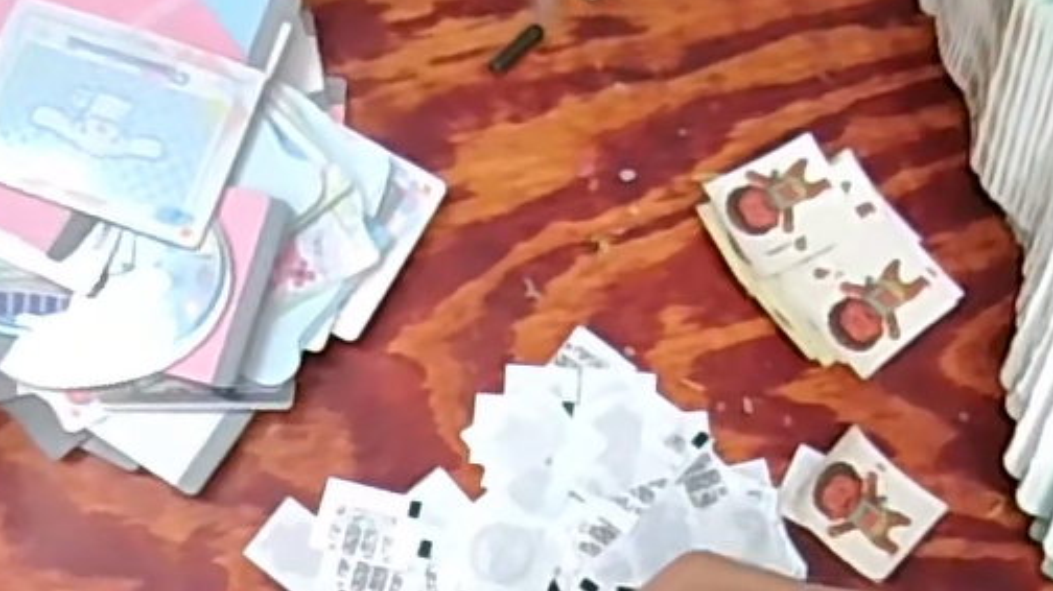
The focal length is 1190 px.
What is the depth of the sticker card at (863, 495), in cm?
37.5
